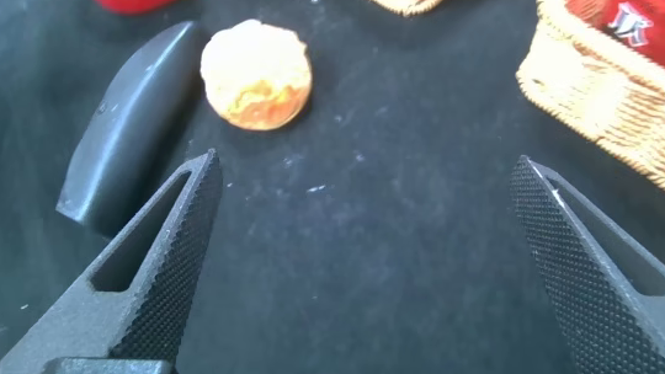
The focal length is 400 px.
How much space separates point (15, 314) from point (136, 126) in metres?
0.162

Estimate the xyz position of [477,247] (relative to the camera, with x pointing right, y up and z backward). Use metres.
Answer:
(0.084, -0.035, -0.230)

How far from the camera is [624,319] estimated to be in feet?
0.247

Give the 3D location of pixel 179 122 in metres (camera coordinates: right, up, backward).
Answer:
(-0.123, 0.052, -0.322)

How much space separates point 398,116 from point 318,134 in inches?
2.27

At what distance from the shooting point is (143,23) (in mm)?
386

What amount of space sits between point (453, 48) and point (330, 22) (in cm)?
10.3

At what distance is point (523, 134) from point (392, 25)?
0.133 meters

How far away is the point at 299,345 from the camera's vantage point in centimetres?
23.2

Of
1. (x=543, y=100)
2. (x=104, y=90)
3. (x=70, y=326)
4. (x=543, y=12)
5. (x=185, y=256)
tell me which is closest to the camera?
(x=70, y=326)

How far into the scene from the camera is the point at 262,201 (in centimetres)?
27.6

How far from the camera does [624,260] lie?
87 mm

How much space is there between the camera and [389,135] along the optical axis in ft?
0.894

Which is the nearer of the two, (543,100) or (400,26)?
(543,100)

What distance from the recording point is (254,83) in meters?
0.264

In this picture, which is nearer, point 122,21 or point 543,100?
point 543,100

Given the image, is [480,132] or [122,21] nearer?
[480,132]

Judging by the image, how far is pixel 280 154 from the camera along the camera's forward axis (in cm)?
28.7

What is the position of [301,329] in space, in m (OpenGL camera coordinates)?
(-0.018, -0.084, -0.236)

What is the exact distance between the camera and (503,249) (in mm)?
226

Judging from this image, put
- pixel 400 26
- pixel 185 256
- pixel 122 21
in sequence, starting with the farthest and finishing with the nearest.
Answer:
pixel 122 21 → pixel 400 26 → pixel 185 256

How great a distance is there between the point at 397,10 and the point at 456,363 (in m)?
0.252

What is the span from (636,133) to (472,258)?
0.108 meters
